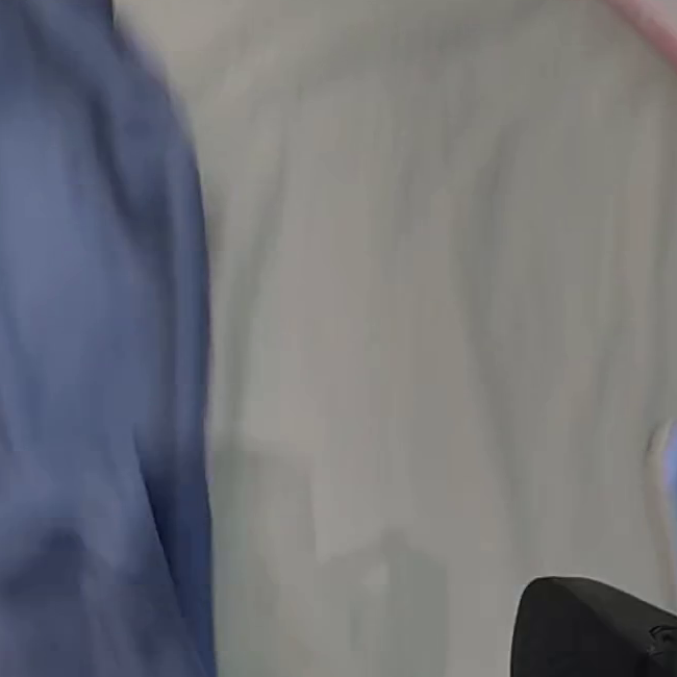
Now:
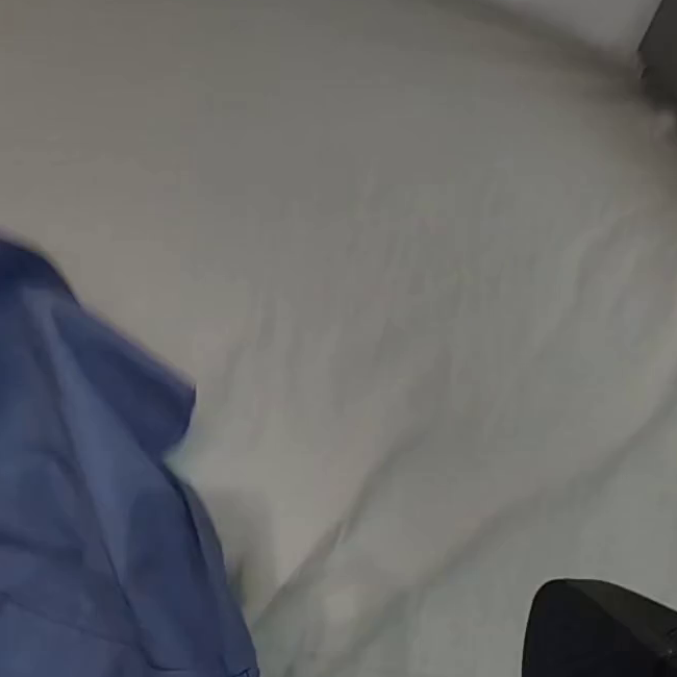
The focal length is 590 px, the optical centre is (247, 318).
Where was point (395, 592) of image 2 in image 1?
[284, 70]
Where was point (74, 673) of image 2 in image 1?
[47, 131]
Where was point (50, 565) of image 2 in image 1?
[25, 80]
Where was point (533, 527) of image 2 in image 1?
[398, 43]
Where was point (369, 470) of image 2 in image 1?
[254, 14]
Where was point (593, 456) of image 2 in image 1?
[449, 14]
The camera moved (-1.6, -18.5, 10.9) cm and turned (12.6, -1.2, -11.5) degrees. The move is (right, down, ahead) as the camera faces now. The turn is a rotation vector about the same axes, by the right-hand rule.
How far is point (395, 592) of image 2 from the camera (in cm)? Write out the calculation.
Same point in image 1: (284, 70)
Lens distortion: too large to triangulate
Depth by eye: about 24.0 cm
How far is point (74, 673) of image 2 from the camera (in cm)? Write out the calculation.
Same point in image 1: (47, 131)
Lens distortion: too large to triangulate
Depth by eye: about 19.3 cm
